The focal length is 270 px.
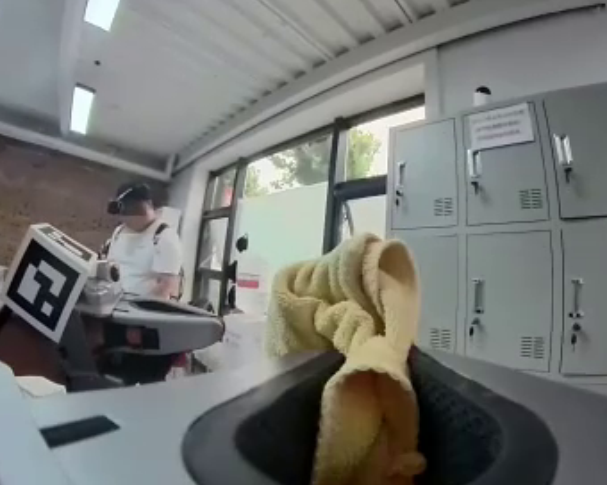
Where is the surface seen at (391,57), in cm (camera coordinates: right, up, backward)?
(56.4, 130.4, -156.6)

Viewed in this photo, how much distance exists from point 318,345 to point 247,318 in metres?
2.044

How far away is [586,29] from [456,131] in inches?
45.31

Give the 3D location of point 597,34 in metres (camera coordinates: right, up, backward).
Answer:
(1.443, 1.081, -0.608)

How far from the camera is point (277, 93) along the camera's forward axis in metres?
2.469

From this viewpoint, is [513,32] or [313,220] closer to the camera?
[513,32]

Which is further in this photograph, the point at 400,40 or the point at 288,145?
the point at 288,145

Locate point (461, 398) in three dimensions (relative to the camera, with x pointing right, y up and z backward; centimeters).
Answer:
(4.3, -4.7, -6.5)

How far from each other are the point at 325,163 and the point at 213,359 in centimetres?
227.8

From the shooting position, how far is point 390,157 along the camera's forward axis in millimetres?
1038

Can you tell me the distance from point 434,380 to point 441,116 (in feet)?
3.508

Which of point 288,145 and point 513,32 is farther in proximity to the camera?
point 288,145

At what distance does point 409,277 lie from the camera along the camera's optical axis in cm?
10.5

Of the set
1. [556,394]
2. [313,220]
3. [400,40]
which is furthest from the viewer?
[313,220]

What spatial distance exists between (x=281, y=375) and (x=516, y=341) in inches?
33.47

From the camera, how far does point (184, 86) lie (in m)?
2.609

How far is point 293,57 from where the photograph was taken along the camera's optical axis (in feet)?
6.669

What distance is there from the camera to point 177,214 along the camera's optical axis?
4.107m

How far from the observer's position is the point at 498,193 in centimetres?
69.6

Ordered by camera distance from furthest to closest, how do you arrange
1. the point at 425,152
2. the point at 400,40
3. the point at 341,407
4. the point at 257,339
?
the point at 257,339 > the point at 400,40 > the point at 425,152 > the point at 341,407

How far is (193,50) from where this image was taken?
205.6 cm

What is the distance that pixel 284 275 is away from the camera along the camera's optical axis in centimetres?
12.8

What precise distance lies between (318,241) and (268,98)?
1547 millimetres
